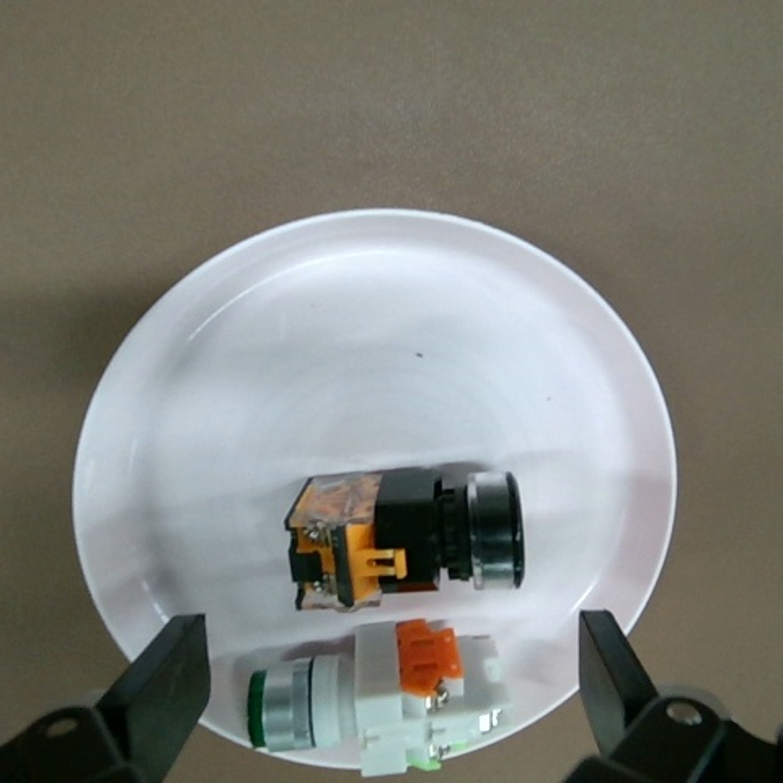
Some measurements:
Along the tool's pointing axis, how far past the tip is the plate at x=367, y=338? About 43 millimetres.
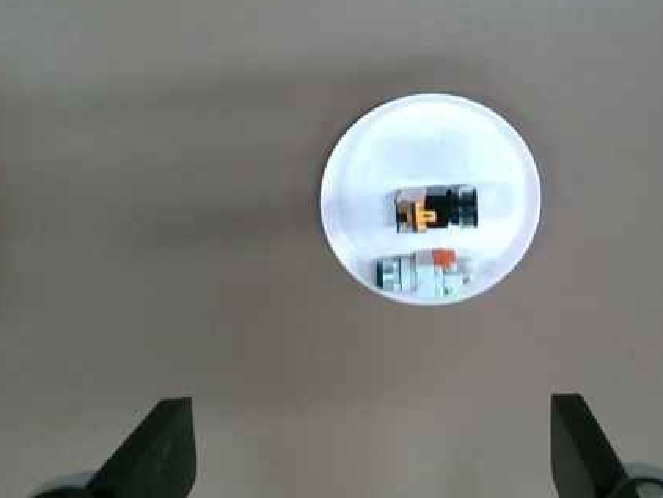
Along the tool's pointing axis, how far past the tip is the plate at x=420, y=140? About 357 millimetres.
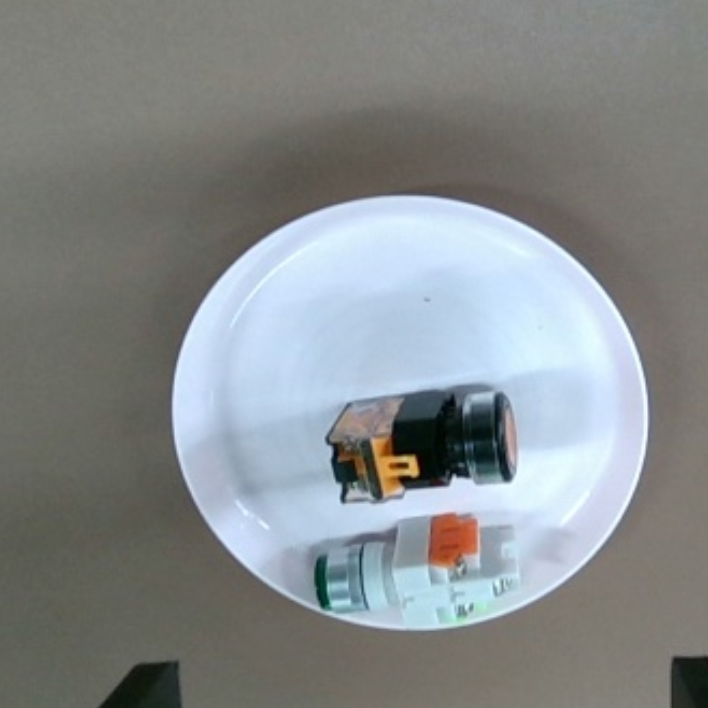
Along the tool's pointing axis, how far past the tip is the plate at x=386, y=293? About 168 millimetres.
